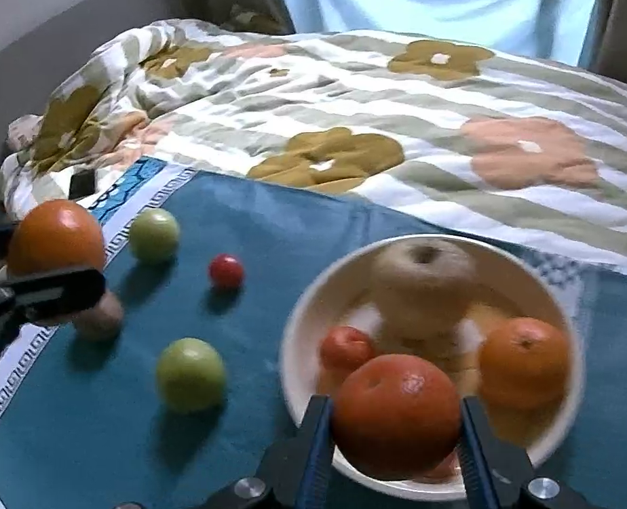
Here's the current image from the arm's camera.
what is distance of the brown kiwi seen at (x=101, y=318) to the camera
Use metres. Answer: about 0.336 metres
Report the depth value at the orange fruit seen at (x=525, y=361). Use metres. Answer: about 0.212 metres
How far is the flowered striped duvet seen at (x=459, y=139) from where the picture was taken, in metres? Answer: about 0.766 metres
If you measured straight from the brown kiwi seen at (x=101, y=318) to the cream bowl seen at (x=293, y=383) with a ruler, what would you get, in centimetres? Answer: about 19.8 centimetres
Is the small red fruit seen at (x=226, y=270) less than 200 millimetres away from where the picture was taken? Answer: no
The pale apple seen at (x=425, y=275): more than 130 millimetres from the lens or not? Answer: yes
